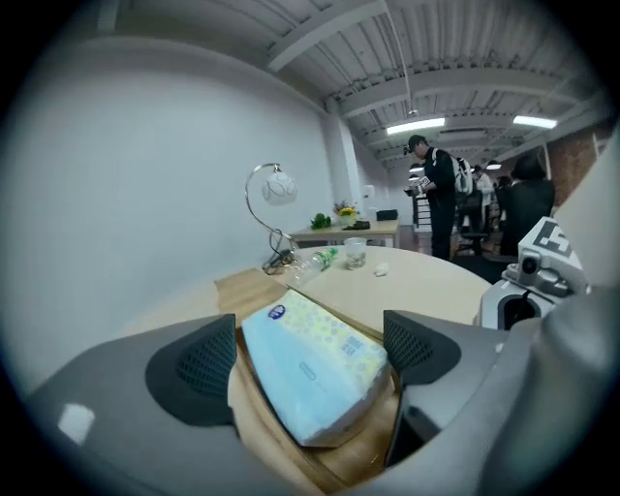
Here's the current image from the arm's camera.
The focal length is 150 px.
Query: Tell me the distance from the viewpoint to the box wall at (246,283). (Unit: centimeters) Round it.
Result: about 30 centimeters
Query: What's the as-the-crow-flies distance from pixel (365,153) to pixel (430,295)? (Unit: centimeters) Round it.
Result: about 436 centimeters
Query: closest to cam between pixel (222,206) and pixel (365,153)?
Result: pixel (222,206)
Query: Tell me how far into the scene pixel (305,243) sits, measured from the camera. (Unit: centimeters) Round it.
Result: about 152 centimeters
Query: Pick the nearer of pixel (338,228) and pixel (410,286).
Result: pixel (410,286)
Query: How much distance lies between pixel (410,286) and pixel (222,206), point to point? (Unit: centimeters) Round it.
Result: about 122 centimeters
